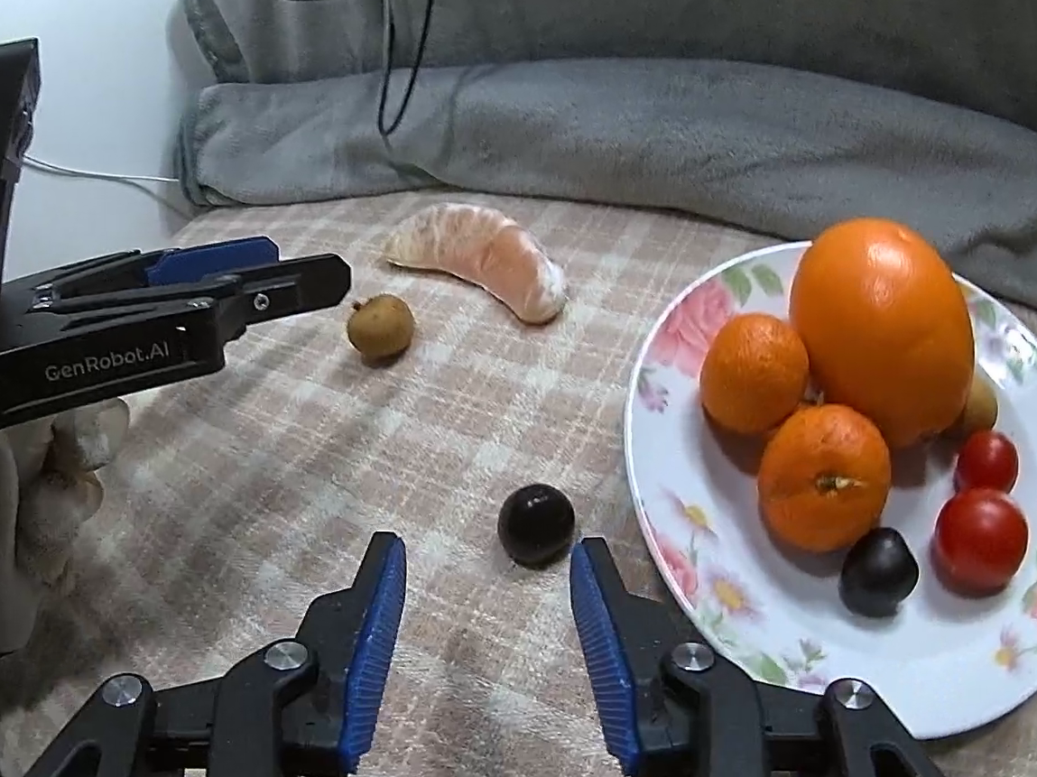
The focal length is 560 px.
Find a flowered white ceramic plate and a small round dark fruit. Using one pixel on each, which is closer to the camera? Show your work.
Flowered white ceramic plate: pixel (696, 608), depth ≈ 11.9 cm
Small round dark fruit: pixel (538, 524), depth ≈ 16.3 cm
Comparison: 11.9 < 16.3
Answer: flowered white ceramic plate
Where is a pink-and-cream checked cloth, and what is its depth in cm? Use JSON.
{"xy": [443, 401], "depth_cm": 22.4}
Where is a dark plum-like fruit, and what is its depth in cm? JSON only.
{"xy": [878, 572], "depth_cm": 12.0}
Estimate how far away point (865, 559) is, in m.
0.125
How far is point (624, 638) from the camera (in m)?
0.085
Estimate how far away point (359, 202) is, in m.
0.349
